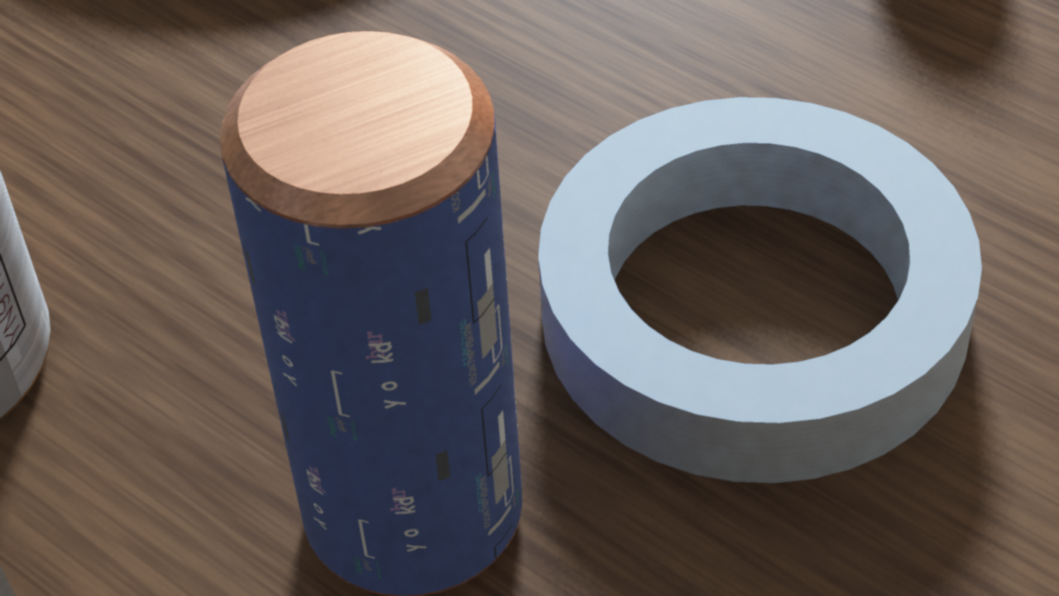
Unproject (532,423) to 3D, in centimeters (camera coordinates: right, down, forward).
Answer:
(0.1, 3.1, 49.3)

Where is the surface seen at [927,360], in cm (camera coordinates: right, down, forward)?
(9.5, 1.5, 47.0)

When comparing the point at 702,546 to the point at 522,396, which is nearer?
the point at 702,546

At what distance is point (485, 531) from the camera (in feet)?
1.47

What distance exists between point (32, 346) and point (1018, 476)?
0.25m

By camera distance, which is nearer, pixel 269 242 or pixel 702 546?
pixel 269 242

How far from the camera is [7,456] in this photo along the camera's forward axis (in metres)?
0.49

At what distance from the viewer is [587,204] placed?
1.670 ft

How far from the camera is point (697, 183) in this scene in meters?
0.53

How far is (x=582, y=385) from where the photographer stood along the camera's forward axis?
48.7 cm

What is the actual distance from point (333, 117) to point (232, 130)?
0.02 meters

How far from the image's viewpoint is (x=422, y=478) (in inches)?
16.62

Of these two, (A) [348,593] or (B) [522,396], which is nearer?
(A) [348,593]

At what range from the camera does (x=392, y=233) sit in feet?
1.20

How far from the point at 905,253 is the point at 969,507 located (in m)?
0.07

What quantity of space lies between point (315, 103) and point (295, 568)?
0.14 m

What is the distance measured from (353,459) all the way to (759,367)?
10.8 centimetres

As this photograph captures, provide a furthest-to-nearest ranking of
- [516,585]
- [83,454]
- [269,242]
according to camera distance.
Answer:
[83,454] → [516,585] → [269,242]

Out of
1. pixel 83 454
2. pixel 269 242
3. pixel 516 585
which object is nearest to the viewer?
pixel 269 242

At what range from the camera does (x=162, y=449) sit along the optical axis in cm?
49.2

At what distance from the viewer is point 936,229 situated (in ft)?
1.63

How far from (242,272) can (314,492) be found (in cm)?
11.0

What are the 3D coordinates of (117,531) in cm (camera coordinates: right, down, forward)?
(-10.0, 5.7, 47.6)
